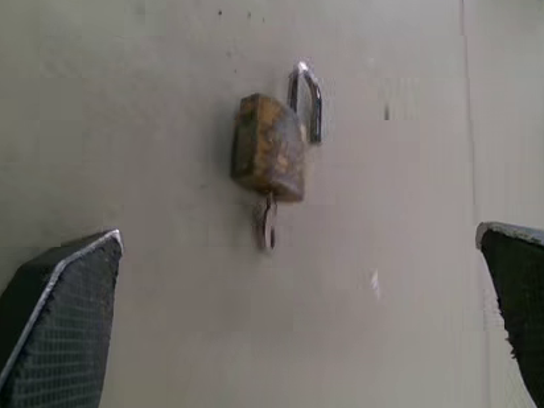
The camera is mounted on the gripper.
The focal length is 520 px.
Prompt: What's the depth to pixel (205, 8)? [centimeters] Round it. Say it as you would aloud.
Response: fifteen centimetres

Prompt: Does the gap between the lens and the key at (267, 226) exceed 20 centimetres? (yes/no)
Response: no

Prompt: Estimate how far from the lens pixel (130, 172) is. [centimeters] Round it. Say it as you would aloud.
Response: twelve centimetres

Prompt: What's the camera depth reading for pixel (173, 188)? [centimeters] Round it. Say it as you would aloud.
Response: thirteen centimetres

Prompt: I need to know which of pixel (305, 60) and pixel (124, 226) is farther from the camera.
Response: pixel (305, 60)

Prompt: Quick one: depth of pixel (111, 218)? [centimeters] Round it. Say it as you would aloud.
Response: eleven centimetres

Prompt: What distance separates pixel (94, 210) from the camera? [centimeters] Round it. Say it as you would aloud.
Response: eleven centimetres

